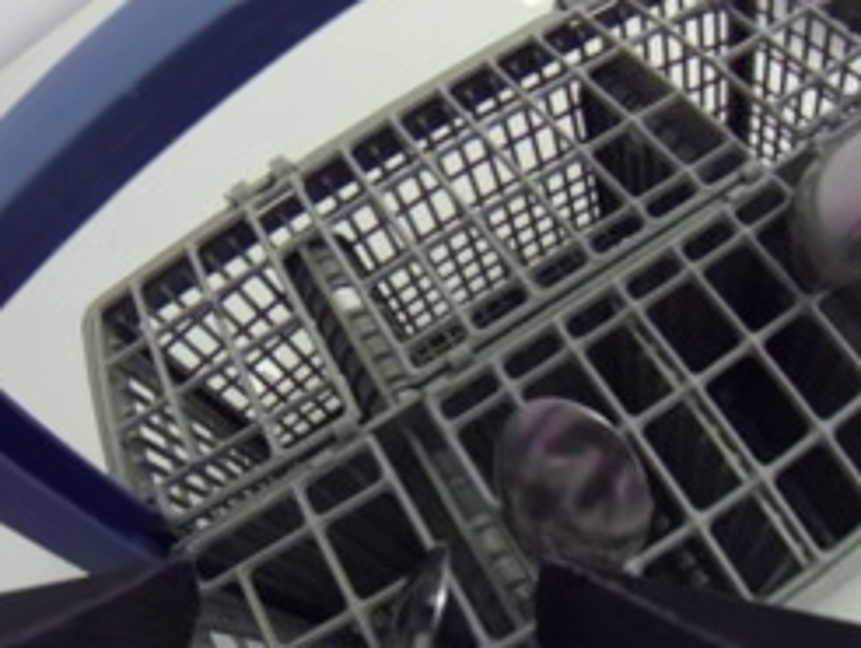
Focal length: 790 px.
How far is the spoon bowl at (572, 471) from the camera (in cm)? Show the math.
Real size ≈ 2.6 cm
Edges: (495, 483), (649, 483)
Apparent size = 649 − 495 = 154 px
Depth = focal length × real size ÷ apparent size = 790 × 2.6 ÷ 154 = 13.3 cm
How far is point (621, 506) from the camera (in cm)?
12.1
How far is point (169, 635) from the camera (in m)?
0.097
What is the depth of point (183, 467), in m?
0.166
